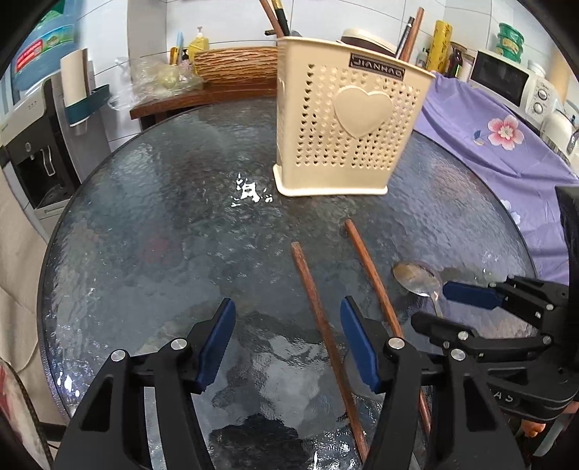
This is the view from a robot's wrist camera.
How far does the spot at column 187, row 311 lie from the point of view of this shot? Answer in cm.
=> 14.3 cm
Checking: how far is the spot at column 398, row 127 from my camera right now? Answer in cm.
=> 17.5 cm
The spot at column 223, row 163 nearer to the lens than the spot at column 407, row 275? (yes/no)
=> no
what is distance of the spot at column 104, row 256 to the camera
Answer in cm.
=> 16.2 cm
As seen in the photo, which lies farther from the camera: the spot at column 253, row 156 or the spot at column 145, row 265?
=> the spot at column 253, row 156
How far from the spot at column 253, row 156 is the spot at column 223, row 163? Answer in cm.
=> 4.2 cm
